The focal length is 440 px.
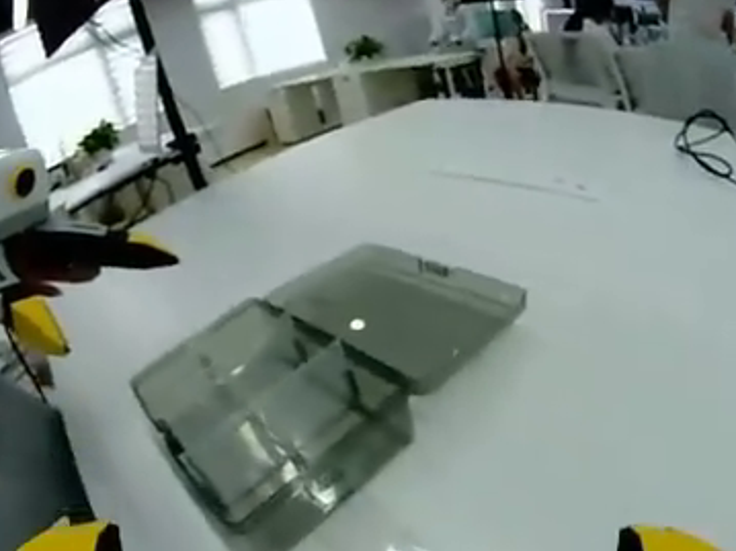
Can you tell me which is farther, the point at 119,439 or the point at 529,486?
the point at 119,439

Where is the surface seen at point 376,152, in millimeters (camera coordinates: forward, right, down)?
(804, 15, -235)

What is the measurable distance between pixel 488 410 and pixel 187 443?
0.662ft

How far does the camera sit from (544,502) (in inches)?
7.11

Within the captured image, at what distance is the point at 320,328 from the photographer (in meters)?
0.276

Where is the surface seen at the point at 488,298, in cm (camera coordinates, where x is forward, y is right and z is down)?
(29.4, 8.4, 1.4)

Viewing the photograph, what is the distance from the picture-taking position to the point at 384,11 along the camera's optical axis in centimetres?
513.7

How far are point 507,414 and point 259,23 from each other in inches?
210.39

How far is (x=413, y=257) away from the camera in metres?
0.354

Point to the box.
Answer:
[277,388]

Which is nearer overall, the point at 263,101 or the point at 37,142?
the point at 37,142

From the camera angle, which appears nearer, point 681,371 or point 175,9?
point 681,371

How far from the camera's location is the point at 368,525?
0.192 m

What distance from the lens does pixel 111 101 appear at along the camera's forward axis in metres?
3.740

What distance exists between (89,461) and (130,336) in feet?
0.560

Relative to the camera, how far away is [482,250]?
1.328 ft

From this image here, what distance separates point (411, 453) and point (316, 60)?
18.078ft

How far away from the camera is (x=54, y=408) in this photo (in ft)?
1.080
